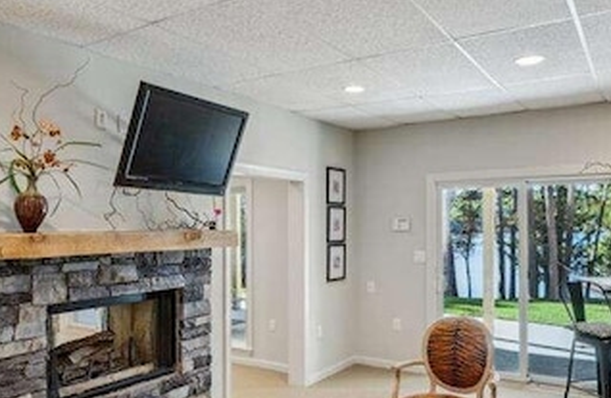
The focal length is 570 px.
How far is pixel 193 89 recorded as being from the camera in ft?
13.4

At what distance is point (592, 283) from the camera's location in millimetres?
5282

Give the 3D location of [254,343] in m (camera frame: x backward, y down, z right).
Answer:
(-6.16, 1.59, -0.57)

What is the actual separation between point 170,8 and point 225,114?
90 centimetres

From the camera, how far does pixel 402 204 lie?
20.1 feet

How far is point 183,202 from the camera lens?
396cm

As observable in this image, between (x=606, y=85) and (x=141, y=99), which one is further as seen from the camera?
(x=606, y=85)

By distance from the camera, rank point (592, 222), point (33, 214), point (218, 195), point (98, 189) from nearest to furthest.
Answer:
point (33, 214)
point (98, 189)
point (218, 195)
point (592, 222)

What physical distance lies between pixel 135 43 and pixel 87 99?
42 centimetres

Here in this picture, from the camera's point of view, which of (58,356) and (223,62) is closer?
(58,356)

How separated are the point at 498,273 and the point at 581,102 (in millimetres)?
1639

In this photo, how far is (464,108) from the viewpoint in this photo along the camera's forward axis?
17.5ft

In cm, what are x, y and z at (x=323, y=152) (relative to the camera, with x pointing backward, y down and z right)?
(-578, -43, 15)

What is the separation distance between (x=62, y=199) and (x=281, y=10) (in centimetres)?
153

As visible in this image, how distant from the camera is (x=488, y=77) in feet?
13.9

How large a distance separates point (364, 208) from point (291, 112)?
5.27 feet

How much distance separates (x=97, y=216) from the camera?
10.8ft

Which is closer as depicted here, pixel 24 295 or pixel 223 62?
pixel 24 295

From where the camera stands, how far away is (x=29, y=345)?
2737mm

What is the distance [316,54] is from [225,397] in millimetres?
2521

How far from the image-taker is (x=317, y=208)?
5.67 m

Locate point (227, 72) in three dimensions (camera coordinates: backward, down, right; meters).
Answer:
(-3.87, -0.83, -0.53)

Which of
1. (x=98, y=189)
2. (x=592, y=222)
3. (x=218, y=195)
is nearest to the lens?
(x=98, y=189)
